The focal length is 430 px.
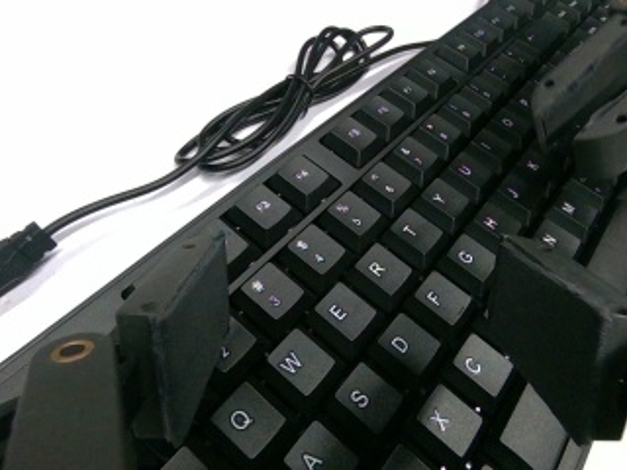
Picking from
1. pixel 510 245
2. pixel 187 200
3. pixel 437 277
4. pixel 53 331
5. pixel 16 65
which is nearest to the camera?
pixel 510 245

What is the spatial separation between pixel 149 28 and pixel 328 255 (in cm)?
17.0

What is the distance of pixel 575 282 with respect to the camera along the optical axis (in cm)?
7.0

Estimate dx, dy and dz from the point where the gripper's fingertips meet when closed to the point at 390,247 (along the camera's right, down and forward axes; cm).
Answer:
(1.3, -0.3, 2.4)

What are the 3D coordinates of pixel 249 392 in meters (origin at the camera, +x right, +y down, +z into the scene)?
(-0.016, 0.039, 0.106)

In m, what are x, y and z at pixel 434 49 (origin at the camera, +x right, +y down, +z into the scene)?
(0.058, -0.089, 0.202)

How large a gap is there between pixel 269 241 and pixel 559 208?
106 mm

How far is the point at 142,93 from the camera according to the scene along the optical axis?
19.1cm

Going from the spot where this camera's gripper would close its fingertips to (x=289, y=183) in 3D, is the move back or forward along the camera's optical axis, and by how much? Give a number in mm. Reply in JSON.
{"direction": "forward", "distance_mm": 29}

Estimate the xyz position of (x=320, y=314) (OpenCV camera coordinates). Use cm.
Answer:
(0.2, 2.2, 11.9)

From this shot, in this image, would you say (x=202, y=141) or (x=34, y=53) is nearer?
(x=202, y=141)

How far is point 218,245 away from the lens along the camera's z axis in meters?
0.092

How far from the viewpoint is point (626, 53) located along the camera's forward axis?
132 mm

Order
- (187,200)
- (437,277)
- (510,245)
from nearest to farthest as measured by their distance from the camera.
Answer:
(510,245) → (437,277) → (187,200)

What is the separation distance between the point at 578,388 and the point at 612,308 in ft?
0.048

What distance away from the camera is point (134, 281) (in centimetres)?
11.6

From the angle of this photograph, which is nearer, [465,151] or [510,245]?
[510,245]

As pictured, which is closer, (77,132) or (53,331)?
(53,331)

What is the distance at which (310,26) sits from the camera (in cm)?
23.7

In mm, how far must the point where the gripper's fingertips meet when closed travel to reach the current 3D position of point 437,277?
31

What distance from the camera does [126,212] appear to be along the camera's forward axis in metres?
0.155

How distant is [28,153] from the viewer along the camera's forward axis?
165 mm

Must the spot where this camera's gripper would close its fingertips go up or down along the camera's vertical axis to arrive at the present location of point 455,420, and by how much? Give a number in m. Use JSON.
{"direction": "down", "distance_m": 0.040}

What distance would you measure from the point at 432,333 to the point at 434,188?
5.2cm

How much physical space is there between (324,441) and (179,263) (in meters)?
0.056

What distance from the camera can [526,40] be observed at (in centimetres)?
21.2

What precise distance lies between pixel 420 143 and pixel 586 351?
109 mm
